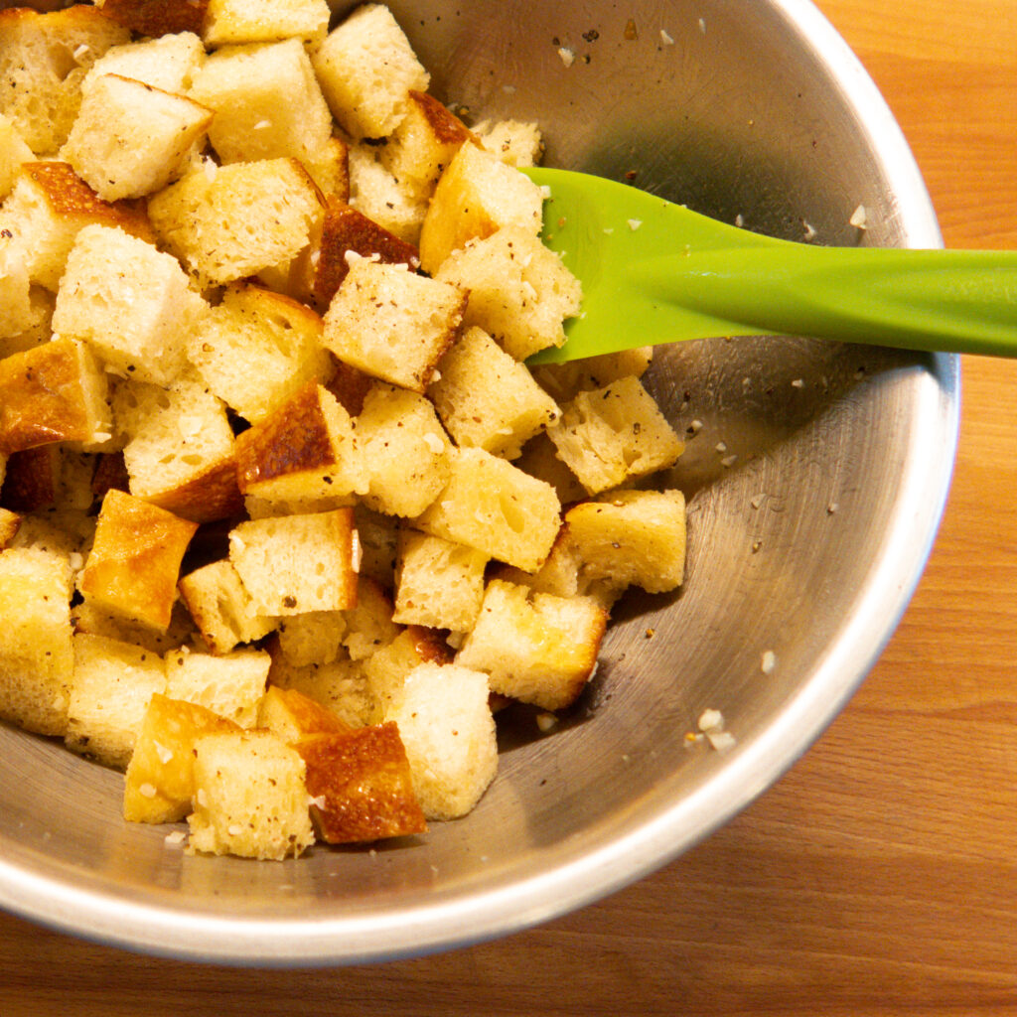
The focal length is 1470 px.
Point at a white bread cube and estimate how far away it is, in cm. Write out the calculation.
Location: (238, 217)
Opposite edges: (157, 231), (322, 202)
Apparent size = √((322 - 157)² + (231 - 202)²) = 168 px
True size ≈ 3.5 cm
Depth = focal length · true size / apparent size = 1470 · 3.5 / 168 = 30.6 cm
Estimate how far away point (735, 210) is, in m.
0.313
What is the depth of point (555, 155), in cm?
33.9
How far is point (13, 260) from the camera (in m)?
0.291
